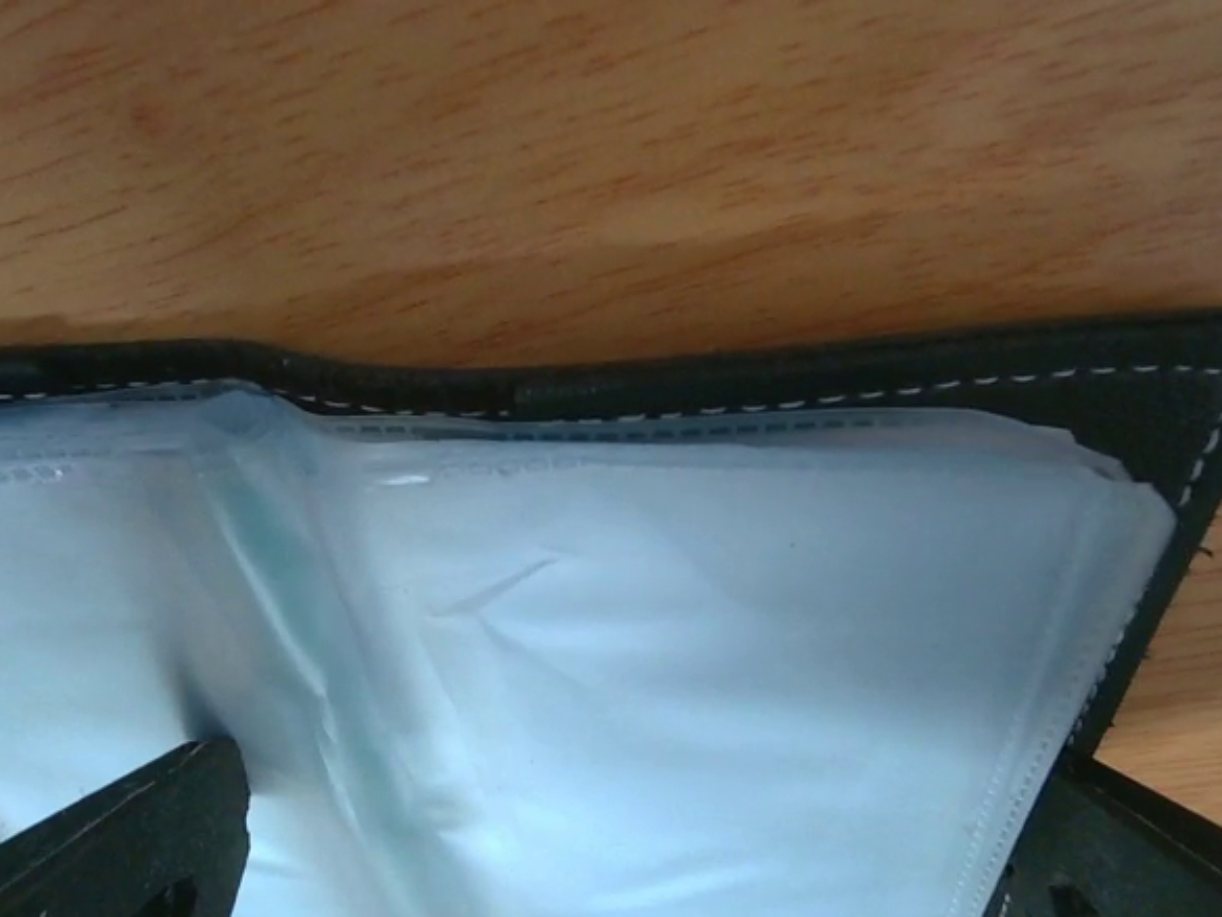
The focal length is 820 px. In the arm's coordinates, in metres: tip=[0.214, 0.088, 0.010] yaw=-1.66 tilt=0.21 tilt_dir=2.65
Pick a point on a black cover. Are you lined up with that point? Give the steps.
Black cover: pixel (1168, 391)
Where the gripper would land: (621, 786)
Error right in the image ≈ 0.042 m
Error up in the image ≈ 0.053 m
Image right, in the arm's axes = (cos(yaw), sin(yaw)) = (cos(-1.66), sin(-1.66)) = (-0.089, -0.996)
Image up, in the arm's axes = (-sin(yaw), cos(yaw)) = (0.996, -0.089)
Move = error right * image right + error up * image up = 0.042 * (-0.089, -0.996) + 0.053 * (0.996, -0.089) = (0.049, -0.047) m
Goal = tip + move = (0.214, 0.088) + (0.049, -0.047) = (0.263, 0.041) m
Length of the move = sqrt(0.049^2 + (-0.047)^2) = 0.068 m
Lined up (within 0.02 m)? 0.068 >= 0.02, so no
